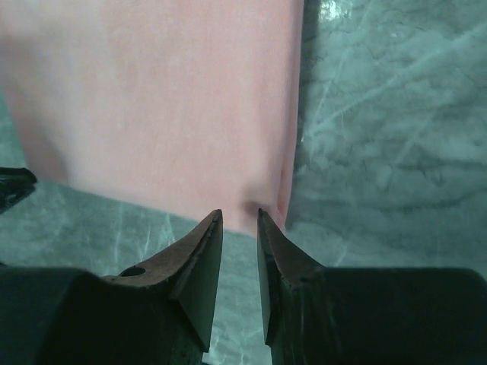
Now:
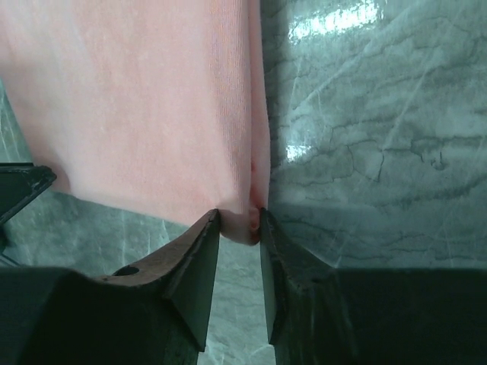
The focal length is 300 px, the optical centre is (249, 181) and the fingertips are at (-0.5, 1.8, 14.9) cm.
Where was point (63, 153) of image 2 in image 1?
[63, 145]
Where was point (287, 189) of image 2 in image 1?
[302, 193]
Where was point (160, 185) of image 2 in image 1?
[179, 184]
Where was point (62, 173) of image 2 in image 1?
[57, 166]
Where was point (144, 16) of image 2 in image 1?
[180, 25]
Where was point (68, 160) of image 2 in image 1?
[69, 153]
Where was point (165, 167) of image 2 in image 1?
[186, 168]
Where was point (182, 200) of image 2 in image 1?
[202, 200]
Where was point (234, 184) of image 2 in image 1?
[266, 189]
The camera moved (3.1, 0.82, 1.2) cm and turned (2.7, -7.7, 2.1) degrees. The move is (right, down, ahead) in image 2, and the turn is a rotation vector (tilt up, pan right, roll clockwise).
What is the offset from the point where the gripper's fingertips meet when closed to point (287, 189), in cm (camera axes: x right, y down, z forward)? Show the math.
Match in image 1: (302, 193)
Lens distortion: small
Without the rotation = (302, 193) rotated by (-2.7, 7.7, -2.1) degrees = (346, 205)
Disparity in x = 346 - 287 = 59 px
Pixels from centre = 346 - 249 = 97 px
Depth = (focal length * move right - pixels from centre * move ahead) / disparity = (300 * 3.1 - 97 * 1.2) / 59 = (930 - 116.4) / 59 = 813.6 / 59 = 13.8 cm
Right of the camera = (x - centre x) * depth / focal length = (287 - 249) * 13.8 / 300 = 1.7 cm
Down from the camera = (y - centre y) * depth / focal length = (189 - 181) * 13.8 / 300 = 0.4 cm
From the fingertips = (right, down, depth) - fingertips = (1.7, 0.4, 13.8) - (-0.5, 1.8, 14.9) = (2.2, -1.4, -1.1) cm
Would the fingertips close on that exact spot? maybe
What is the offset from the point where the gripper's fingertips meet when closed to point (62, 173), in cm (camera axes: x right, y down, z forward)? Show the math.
Match in image 1: (57, 166)
Lens distortion: small
Without the rotation = (57, 166) rotated by (-2.7, 7.7, -2.1) degrees = (110, 187)
Disparity in x = 110 - 62 = 48 px
Pixels from centre = 110 - 249 = -139 px
Depth = (focal length * move right - pixels from centre * move ahead) / disparity = (300 * 3.1 - (-139) * 1.2) / 48 = (930 - (-166.8)) / 48 = 1096.8 / 48 = 22.8 cm
Right of the camera ~ -14.4 cm
Down from the camera ~ -0.6 cm
From the fingertips = (right, down, depth) - fingertips = (-14.4, -0.6, 22.8) - (-0.5, 1.8, 14.9) = (-13.9, -2.4, 7.9) cm
Would the fingertips close on that exact spot? no
